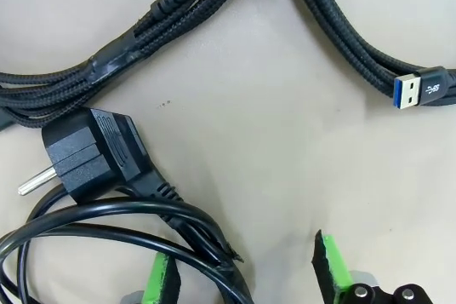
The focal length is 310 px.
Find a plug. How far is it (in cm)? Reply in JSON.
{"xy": [95, 149], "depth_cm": 10.8}
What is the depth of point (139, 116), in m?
0.133
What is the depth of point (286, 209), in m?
0.148
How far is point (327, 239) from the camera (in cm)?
13.5
